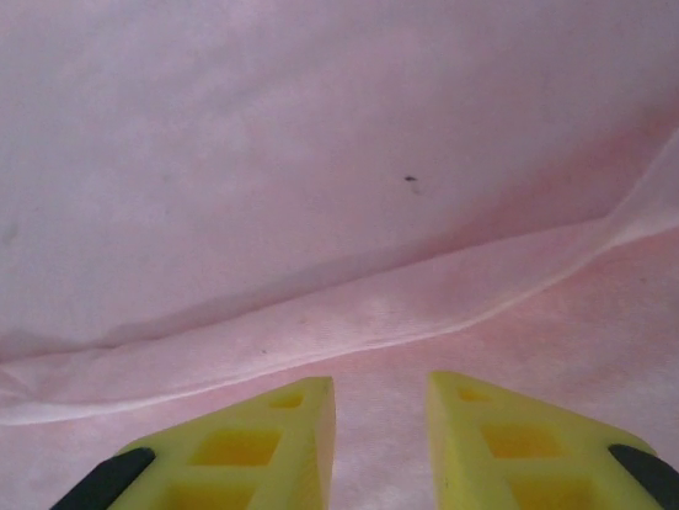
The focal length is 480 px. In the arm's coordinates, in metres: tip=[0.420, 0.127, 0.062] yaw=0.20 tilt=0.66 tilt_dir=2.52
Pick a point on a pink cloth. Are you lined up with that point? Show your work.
Pink cloth: pixel (369, 153)
Going straight down, the gripper lands at: (455, 344)
Gap right in the picture ≈ -0.025 m
Gap up in the picture ≈ 0.054 m
Picture right, in the arm's axes = (cos(yaw), sin(yaw)) = (cos(0.20), sin(0.20)) = (0.980, 0.199)
Picture up, in the arm's axes = (-sin(yaw), cos(yaw)) = (-0.199, 0.980)
Move = gap right * picture right + gap up * picture up = -0.025 * (0.980, 0.199) + 0.054 * (-0.199, 0.980) = (-0.035, 0.048) m
Goal = tip + move = (0.420, 0.127) + (-0.035, 0.048) = (0.385, 0.175) m
Distance to move = sqrt((-0.035)^2 + 0.048^2) = 0.059 m
Lined up (within 0.02 m)? 0.059 >= 0.02, so no
